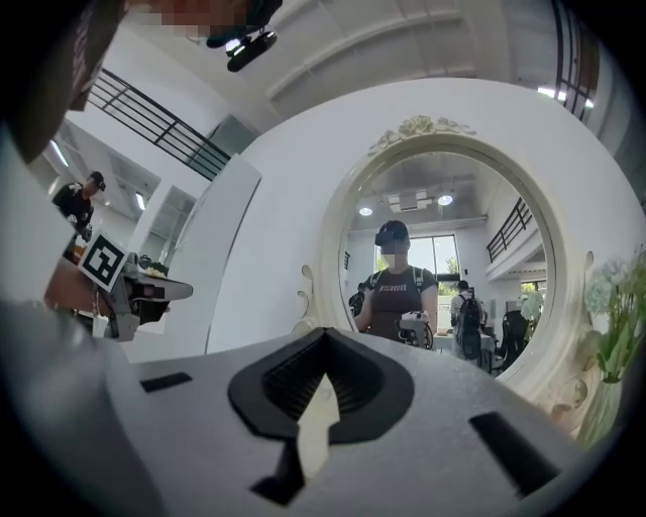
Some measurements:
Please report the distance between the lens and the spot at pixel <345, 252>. Roughly 362 mm from the viewpoint.
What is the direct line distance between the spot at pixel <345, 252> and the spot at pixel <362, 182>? Best guess: 210 mm.
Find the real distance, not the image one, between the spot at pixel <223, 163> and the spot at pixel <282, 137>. Estimated: 3274 mm.
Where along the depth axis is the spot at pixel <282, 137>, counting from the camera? 1247 mm.
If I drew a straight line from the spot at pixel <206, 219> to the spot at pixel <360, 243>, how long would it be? Around 835 mm, point to point.
